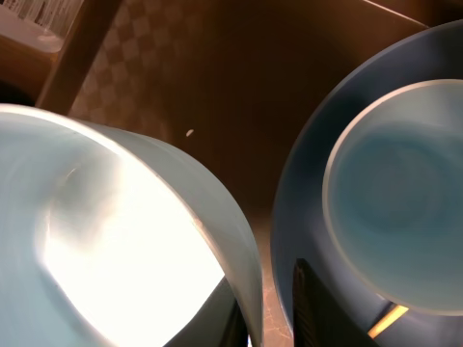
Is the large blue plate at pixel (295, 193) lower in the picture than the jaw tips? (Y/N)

N.

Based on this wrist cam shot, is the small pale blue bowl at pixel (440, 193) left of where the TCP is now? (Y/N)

N.

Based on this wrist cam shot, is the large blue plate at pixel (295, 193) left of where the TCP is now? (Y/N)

N.

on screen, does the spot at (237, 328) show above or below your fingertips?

Below.

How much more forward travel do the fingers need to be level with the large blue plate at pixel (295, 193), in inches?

2.7 inches.

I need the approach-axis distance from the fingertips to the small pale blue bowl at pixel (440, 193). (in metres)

0.081 metres.

